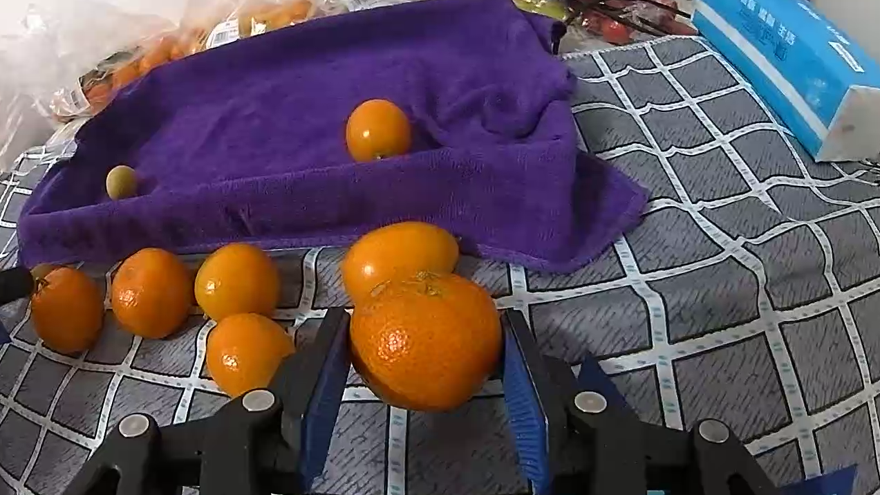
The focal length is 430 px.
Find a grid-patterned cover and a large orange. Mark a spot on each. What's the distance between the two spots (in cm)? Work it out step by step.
Grid-patterned cover: at (779, 296), depth ≈ 10.7 cm
Large orange: at (425, 336), depth ≈ 9.8 cm
Difference across the image ≈ 12.2 cm
Depth difference = 10.7 − 9.8 = 0.9 cm
Straight-line distance = √(difference across the image² + depth difference²) = √(12.2² + 0.9²) = 12.2 cm
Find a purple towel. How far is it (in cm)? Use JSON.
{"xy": [233, 143], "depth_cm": 25.7}
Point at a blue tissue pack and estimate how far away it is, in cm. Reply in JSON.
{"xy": [767, 30], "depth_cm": 17.5}
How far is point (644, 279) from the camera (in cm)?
13.5
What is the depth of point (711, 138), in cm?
18.7
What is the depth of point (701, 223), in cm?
15.2
